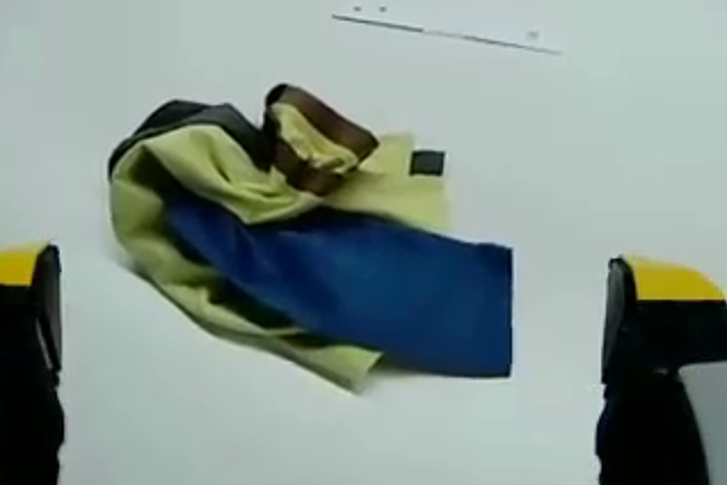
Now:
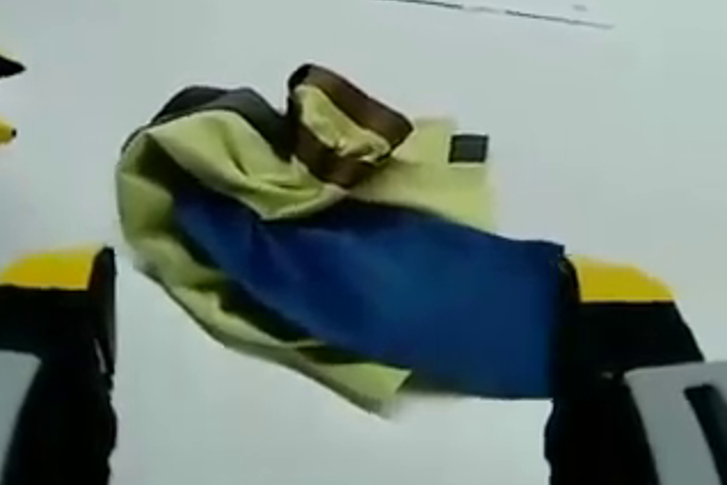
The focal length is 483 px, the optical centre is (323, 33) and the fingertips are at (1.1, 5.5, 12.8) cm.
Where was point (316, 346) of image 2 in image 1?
[296, 333]
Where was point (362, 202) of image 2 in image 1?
[332, 209]
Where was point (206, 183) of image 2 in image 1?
[193, 190]
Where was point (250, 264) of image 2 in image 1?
[237, 262]
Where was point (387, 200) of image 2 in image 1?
[354, 207]
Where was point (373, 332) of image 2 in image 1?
[346, 321]
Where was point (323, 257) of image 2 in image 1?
[299, 256]
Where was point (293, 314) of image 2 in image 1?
[277, 305]
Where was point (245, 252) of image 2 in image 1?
[232, 252]
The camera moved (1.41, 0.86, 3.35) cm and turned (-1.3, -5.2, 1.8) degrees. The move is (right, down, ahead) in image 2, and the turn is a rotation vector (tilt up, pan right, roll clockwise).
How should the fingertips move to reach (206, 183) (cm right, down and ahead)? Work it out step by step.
Match in image 1: (193, 190)
Lens distortion: small
With the camera's turn undone = (193, 190) rotated by (1.3, 5.2, -1.8) degrees = (244, 178)
Disparity in x = 244 - 206 = 38 px
Pixels from centre = 244 - 323 = -79 px
Depth = (focal length * move right - pixels from centre * move ahead) / disparity = (483 * 1.41 - (-79) * 3.35) / 38 = (681.03 - (-264.65)) / 38 = 945.68 / 38 = 24.9 cm
Right of the camera ~ -6.4 cm
Down from the camera ~ 8.2 cm
From the fingertips = (right, down, depth) - fingertips = (-6.4, 8.2, 24.9) - (1.1, 5.5, 12.8) = (-7.5, 2.7, 12.1) cm
Would the fingertips close on that exact spot? no
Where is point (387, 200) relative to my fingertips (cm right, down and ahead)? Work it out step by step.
Match in image 1: (354, 207)
Lens distortion: too large to triangulate
Depth ~ 26.5 cm
Right of the camera ~ 3.7 cm
Down from the camera ~ 9.6 cm
From the fingertips = (right, down, depth) - fingertips = (3.7, 9.6, 26.5) - (1.1, 5.5, 12.8) = (2.6, 4.1, 13.7) cm
Would the fingertips close on that exact spot? no
